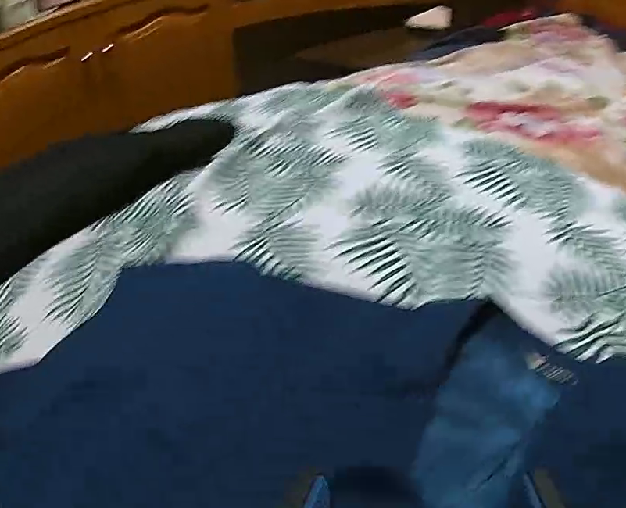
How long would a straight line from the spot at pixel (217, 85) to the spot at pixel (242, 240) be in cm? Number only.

101.4

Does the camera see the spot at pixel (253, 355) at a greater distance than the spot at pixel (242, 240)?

no

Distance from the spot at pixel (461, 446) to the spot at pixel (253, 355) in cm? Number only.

13.0

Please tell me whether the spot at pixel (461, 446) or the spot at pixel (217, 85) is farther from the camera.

spot at pixel (217, 85)

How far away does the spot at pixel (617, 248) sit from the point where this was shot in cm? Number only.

40.5

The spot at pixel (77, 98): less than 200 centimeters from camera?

yes

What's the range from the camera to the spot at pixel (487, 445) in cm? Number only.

22.2

